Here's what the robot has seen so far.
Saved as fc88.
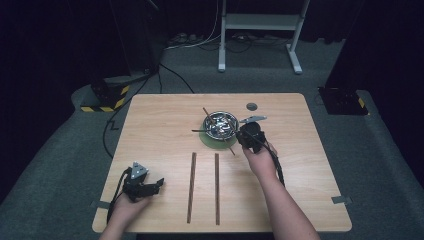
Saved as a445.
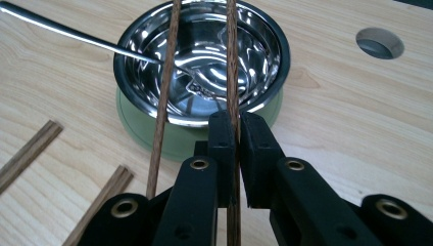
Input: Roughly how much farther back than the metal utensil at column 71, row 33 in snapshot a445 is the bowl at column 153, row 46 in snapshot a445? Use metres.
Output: Approximately 0.045 meters
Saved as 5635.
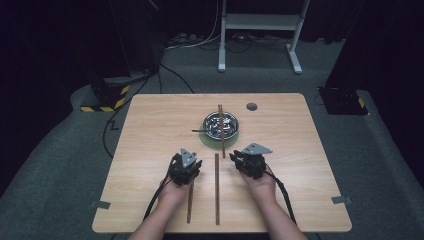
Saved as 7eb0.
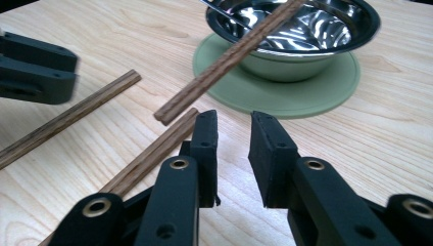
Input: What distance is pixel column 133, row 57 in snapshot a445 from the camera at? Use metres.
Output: Approximately 0.177 meters
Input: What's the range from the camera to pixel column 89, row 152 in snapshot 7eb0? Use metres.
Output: Approximately 0.164 meters
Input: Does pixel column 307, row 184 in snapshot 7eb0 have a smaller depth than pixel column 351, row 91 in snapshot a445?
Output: Yes
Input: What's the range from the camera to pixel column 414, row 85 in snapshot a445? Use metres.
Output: Approximately 0.218 meters
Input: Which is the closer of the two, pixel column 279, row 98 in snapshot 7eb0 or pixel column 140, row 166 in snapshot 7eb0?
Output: Pixel column 140, row 166 in snapshot 7eb0
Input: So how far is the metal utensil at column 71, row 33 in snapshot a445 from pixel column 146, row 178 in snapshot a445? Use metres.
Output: Approximately 0.120 meters
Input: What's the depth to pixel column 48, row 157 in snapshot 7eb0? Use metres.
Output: Approximately 0.163 meters
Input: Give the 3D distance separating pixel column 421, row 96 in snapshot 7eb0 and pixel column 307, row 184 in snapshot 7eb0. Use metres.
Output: Approximately 0.196 meters
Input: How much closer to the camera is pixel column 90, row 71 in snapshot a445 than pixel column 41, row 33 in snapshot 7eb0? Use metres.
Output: 0.058 meters
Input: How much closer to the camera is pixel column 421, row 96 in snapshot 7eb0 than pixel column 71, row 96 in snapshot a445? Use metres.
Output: 0.035 meters
